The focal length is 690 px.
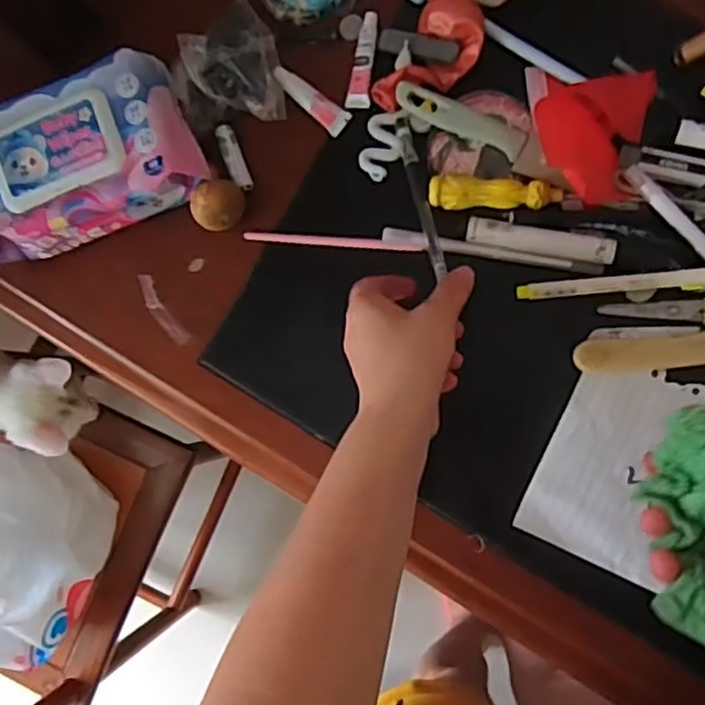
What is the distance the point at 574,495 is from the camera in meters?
0.47

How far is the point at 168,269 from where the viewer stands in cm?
52.6

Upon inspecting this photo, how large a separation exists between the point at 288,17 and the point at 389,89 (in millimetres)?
97

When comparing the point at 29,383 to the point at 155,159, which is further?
the point at 29,383

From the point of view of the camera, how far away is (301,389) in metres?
0.54

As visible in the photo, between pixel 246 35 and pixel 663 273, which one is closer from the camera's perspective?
pixel 663 273

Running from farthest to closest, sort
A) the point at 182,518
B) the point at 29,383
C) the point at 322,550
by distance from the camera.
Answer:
the point at 182,518
the point at 29,383
the point at 322,550

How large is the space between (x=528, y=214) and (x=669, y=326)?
0.12 m

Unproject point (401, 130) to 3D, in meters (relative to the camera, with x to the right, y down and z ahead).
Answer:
(0.034, -0.155, 0.495)

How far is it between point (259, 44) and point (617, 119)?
0.25 meters

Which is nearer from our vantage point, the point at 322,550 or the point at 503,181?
the point at 322,550

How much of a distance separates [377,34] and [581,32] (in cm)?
32.8

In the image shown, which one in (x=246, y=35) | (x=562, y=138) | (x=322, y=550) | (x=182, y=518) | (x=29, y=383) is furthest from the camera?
(x=182, y=518)

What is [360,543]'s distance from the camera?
0.34 m

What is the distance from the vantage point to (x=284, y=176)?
0.52 metres

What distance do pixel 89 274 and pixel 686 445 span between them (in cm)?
42.9

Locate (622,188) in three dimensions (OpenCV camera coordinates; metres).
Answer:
(0.180, -0.108, 0.469)

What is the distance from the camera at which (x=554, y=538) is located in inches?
18.57

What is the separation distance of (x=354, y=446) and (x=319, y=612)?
0.291ft

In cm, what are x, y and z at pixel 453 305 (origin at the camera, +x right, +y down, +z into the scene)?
(6.2, -2.8, 43.0)

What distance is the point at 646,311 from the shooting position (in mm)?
470

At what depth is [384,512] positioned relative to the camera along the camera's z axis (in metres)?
0.35

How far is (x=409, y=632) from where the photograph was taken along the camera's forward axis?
3.678ft
